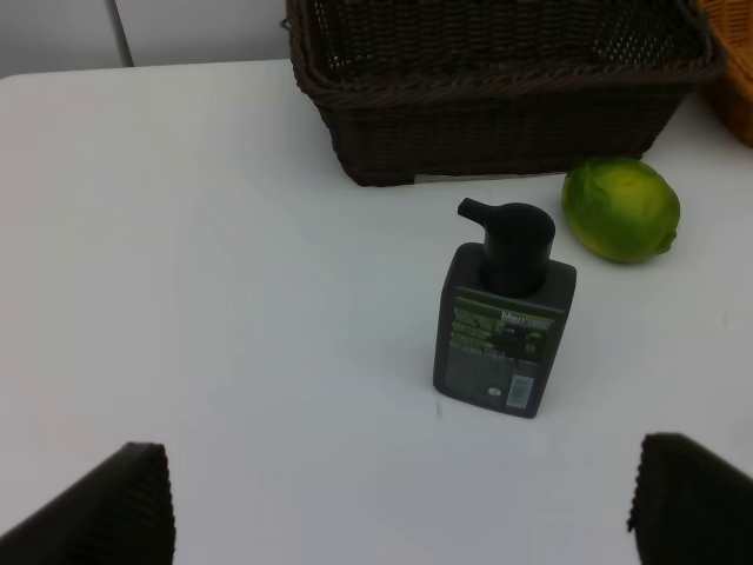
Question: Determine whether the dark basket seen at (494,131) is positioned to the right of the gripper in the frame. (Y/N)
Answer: Y

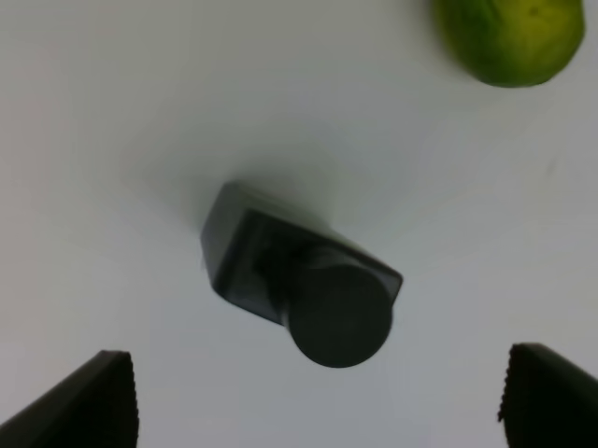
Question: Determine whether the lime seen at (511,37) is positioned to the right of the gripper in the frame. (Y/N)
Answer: Y

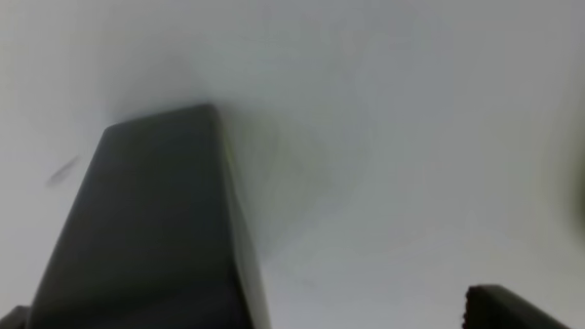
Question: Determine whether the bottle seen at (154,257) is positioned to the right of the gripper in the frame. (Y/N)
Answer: N

